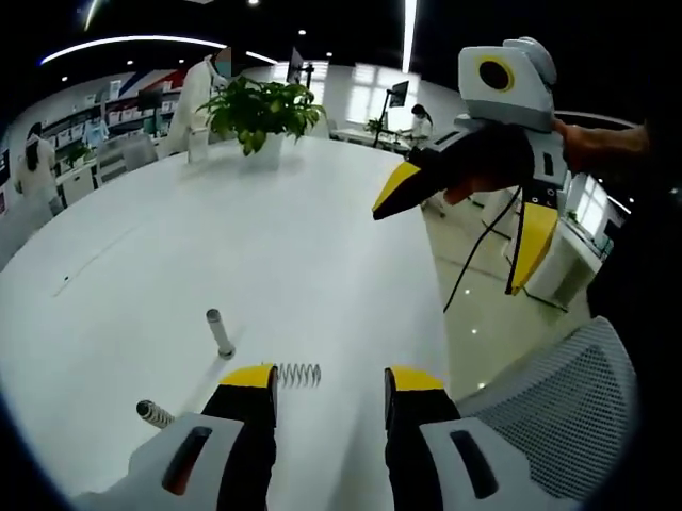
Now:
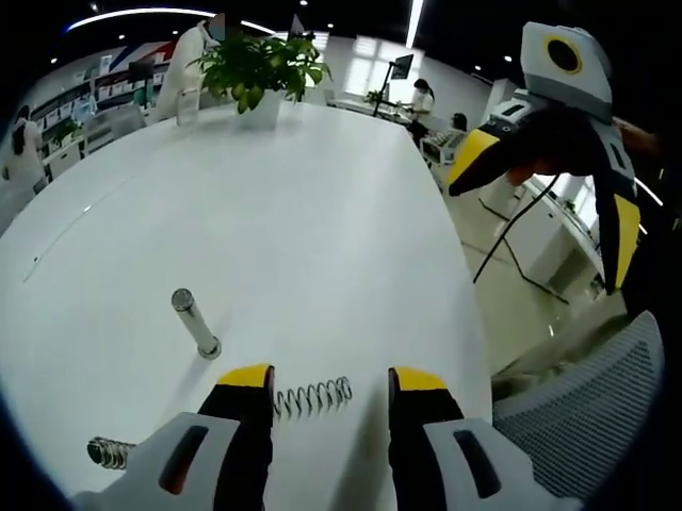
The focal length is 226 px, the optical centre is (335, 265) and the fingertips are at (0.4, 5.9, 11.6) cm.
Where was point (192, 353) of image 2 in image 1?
[213, 355]
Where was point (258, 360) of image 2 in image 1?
[267, 359]
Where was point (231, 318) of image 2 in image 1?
[243, 331]
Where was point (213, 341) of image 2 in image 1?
[230, 346]
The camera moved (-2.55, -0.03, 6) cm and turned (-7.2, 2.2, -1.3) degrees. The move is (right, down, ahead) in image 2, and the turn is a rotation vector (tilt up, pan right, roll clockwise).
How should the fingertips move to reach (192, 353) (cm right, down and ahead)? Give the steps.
Match in image 1: (213, 355)
Lens distortion: noticeable, but triangulation still works here
With the camera's turn undone = (213, 355) rotated by (7.2, -2.2, 1.3) degrees = (205, 322)
Disparity in y = 322 - 353 = -31 px
Pixels from centre = 322 - 265 = 57 px
Depth = (focal length * move down - pixels from centre * move ahead) / disparity = (226 * (-0.03) - 57 * 6) / (-31) = (-6.78 - 342) / (-31) = -348.78 / (-31) = 11.3 cm
Right of the camera ≈ -8.9 cm
Down from the camera ≈ 5.5 cm
Offset = (right, down, depth) - fingertips = (-8.9, 5.5, 11.3) - (0.4, 5.9, 11.6) = (-9.3, -0.4, -0.3) cm
Between the fingers? no
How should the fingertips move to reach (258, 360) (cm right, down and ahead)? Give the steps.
Match in image 1: (267, 359)
Lens distortion: too large to triangulate
Depth by eye ≈ 13.1 cm
Right of the camera ≈ -4.9 cm
Down from the camera ≈ 6.1 cm
Offset = (right, down, depth) - fingertips = (-4.9, 6.1, 13.1) - (0.4, 5.9, 11.6) = (-5.3, 0.2, 1.5) cm
Between the fingers? no
